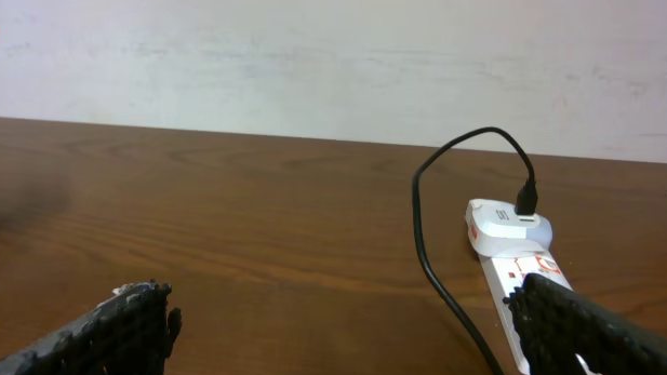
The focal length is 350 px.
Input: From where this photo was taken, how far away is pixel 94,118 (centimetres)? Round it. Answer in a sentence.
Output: From where the picture was taken, pixel 94,118 is about 68 centimetres away.
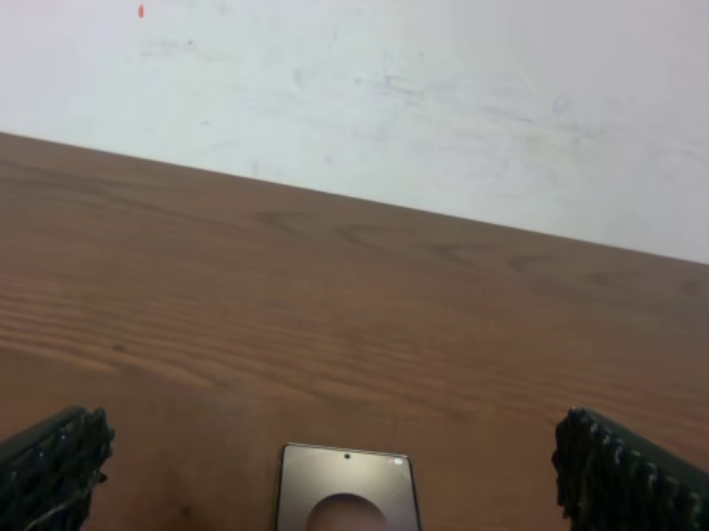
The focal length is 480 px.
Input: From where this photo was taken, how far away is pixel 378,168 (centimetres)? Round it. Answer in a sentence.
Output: From where the picture was taken, pixel 378,168 is about 61 centimetres away.
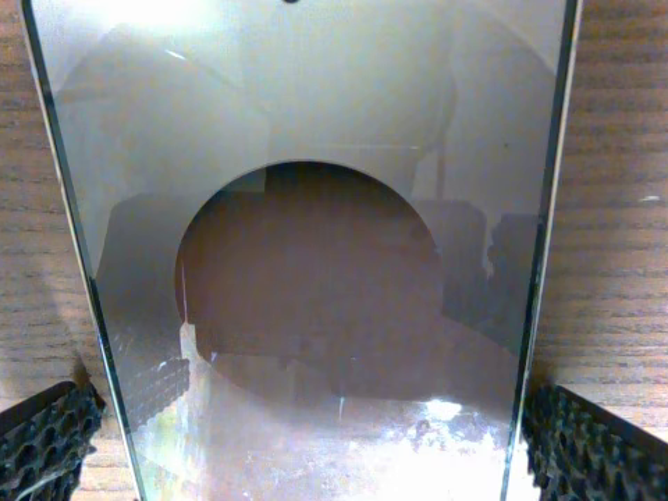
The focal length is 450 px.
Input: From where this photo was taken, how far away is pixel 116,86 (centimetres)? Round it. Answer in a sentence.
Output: From where the picture was taken, pixel 116,86 is about 7 centimetres away.
